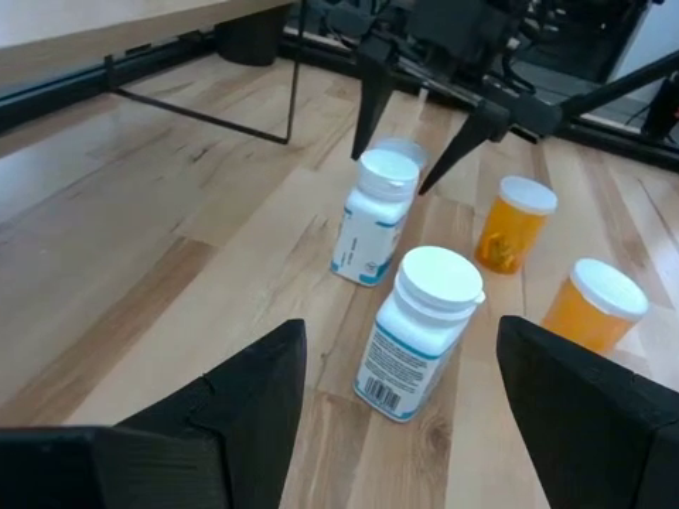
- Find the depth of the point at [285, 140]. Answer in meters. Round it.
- 0.48 meters.
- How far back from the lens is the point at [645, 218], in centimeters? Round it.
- 50 centimeters.
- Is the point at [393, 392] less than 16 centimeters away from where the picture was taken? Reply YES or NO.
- NO.
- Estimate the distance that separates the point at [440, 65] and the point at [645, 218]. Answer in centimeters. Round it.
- 34 centimeters.
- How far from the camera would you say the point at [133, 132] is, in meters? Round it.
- 0.44 meters.
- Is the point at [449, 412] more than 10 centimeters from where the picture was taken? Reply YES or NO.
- YES.
